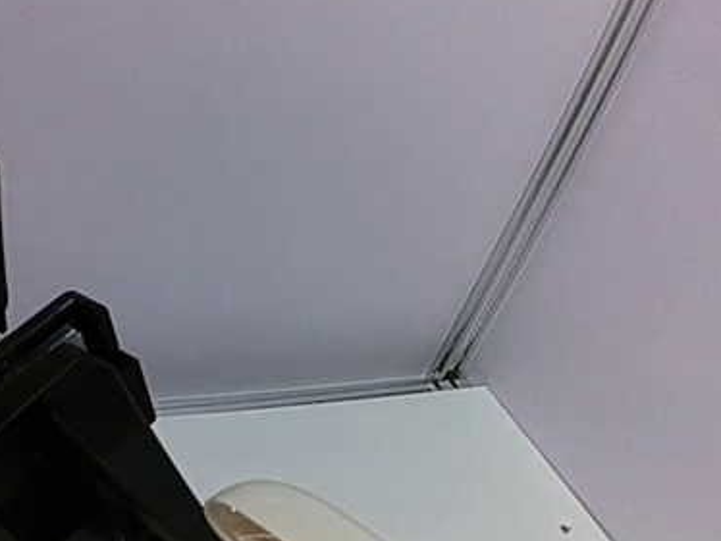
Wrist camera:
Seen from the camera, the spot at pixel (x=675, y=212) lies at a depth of 25 in.
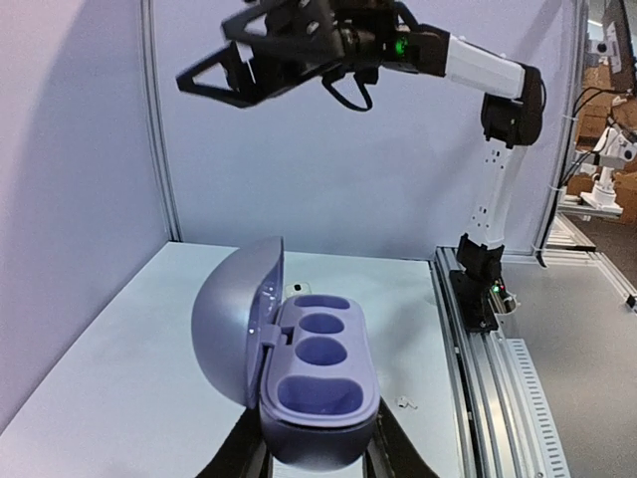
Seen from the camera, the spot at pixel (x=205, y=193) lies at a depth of 34 in.
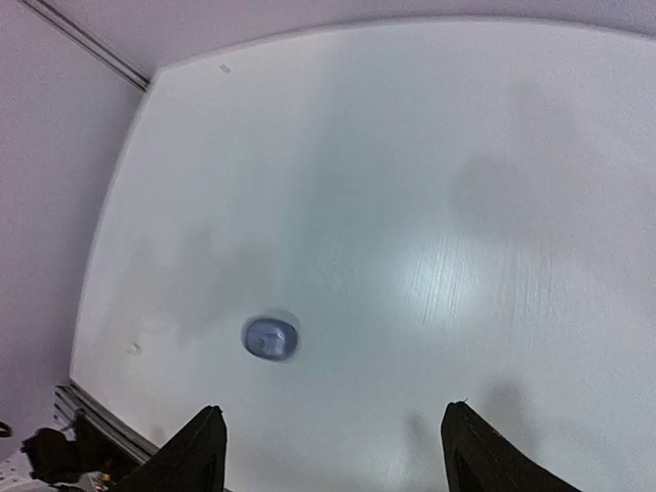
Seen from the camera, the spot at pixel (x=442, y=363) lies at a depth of 12 in.
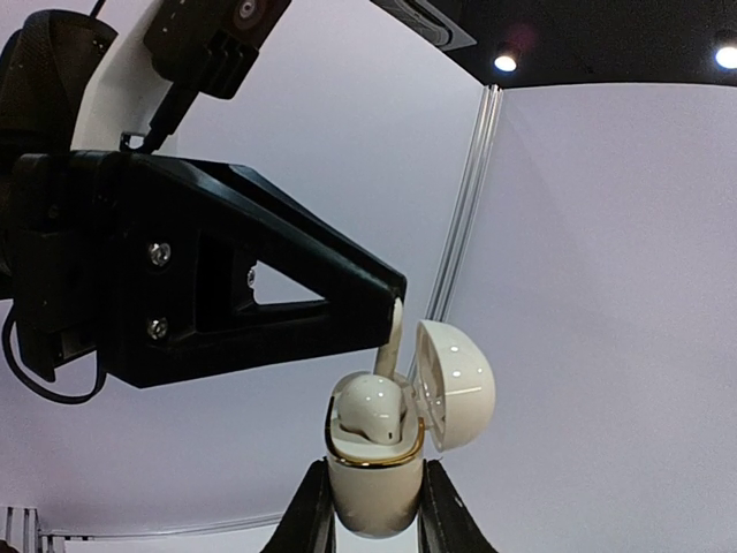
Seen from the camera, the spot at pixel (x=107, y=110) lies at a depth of 4 in.
